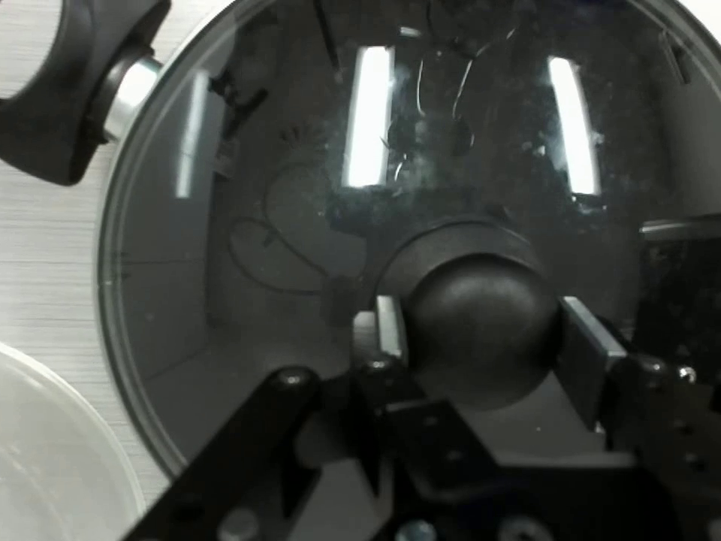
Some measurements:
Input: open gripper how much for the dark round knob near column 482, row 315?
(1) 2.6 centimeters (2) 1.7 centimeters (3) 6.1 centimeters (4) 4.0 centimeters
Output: 4
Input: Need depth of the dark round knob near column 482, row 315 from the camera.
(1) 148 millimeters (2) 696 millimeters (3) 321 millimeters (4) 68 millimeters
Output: 1
